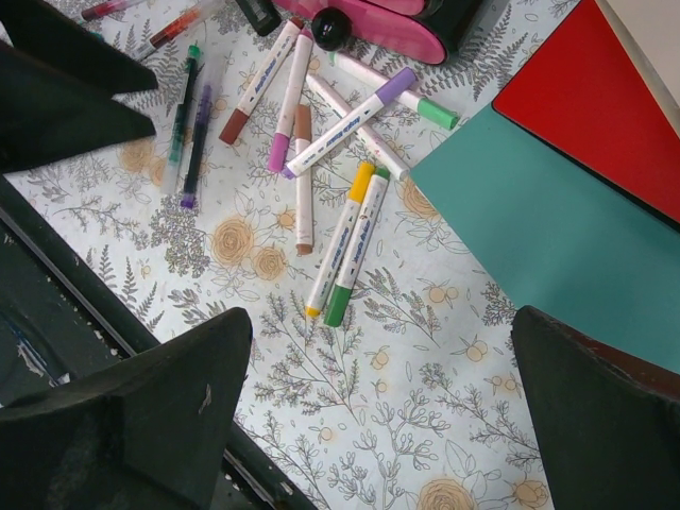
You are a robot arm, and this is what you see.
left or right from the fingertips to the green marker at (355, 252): Left
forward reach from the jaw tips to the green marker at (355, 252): 14 centimeters
